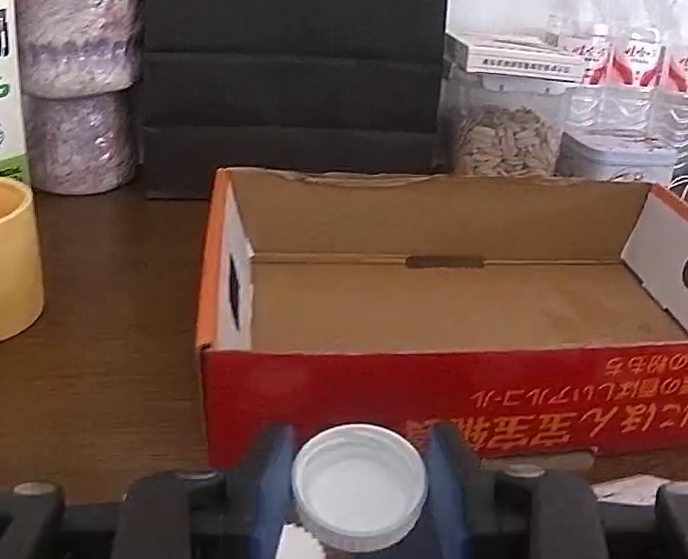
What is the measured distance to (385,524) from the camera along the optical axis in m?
0.12

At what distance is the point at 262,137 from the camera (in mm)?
632

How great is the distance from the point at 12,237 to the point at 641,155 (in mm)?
546

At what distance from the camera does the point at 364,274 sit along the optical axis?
52.6 centimetres

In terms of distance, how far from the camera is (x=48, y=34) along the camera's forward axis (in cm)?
55.4

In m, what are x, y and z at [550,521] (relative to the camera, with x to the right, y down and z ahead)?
(0.026, 0.031, 0.088)

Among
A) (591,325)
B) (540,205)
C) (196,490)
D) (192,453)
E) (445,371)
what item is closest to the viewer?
(196,490)

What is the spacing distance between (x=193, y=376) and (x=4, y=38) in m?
0.33

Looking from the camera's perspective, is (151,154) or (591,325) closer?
(591,325)

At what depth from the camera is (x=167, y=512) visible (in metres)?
0.09

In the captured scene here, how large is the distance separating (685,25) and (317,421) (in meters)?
0.64

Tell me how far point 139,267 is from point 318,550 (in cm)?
29.9

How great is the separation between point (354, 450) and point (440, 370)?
7.61 inches

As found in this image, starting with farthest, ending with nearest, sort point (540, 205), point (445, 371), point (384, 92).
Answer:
point (384, 92) > point (540, 205) > point (445, 371)

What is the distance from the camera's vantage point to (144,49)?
0.59m

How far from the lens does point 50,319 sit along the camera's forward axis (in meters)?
0.45

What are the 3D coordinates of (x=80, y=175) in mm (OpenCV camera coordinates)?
(-235, -92, 630)

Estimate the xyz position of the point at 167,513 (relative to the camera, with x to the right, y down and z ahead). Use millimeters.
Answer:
(-22, 29, 89)

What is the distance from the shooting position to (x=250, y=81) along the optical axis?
61.2 cm

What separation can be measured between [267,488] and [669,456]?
315mm

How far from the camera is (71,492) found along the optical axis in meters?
0.32

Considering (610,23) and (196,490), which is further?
(610,23)
